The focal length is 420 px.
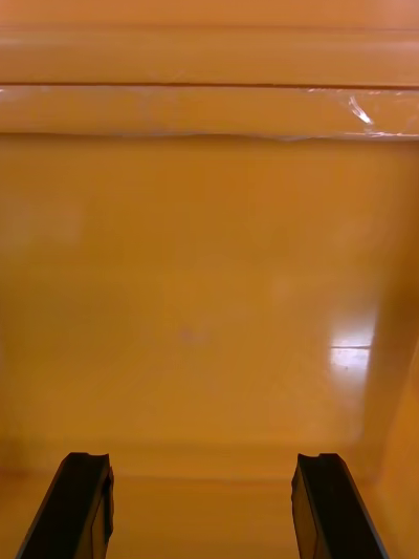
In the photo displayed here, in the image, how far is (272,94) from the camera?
134 mm

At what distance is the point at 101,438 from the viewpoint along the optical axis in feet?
1.000

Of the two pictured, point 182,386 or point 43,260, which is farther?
point 182,386

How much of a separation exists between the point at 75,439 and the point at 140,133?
0.811ft

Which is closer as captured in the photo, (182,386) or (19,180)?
(19,180)

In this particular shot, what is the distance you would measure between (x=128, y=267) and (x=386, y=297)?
5.99 inches

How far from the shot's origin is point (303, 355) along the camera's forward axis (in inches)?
10.49

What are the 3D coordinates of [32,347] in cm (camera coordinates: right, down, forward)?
(-11.4, 4.4, 26.5)

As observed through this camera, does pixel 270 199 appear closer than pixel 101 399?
Yes

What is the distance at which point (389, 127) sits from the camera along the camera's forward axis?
0.138m

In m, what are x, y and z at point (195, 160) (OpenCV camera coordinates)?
(-0.007, -0.060, 0.207)

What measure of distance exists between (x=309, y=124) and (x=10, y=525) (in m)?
0.329

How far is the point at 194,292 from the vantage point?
0.244 meters

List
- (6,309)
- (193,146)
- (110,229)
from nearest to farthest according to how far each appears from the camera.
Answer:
1. (193,146)
2. (110,229)
3. (6,309)

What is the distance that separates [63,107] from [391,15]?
147 millimetres

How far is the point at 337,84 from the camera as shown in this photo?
0.435 ft

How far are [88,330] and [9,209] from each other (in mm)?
86

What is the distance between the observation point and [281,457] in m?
0.312

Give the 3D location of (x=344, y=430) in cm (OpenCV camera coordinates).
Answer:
(9.6, 10.8, 29.9)

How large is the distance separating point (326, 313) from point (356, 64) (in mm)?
152

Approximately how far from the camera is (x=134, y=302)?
9.76 inches

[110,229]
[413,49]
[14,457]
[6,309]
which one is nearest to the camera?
[413,49]

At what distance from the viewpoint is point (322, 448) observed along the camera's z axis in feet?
1.010
